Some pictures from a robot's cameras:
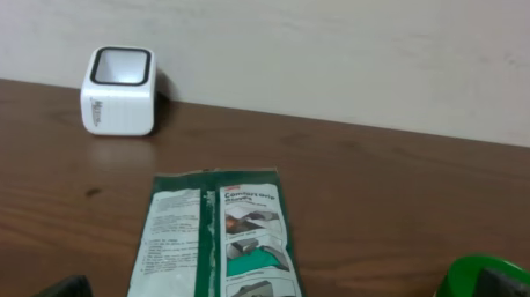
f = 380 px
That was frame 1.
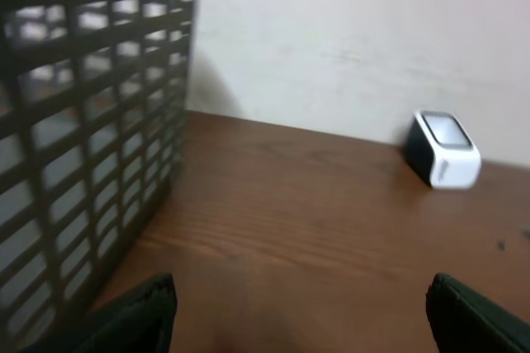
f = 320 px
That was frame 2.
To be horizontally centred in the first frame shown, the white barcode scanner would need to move right.
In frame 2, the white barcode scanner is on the right.
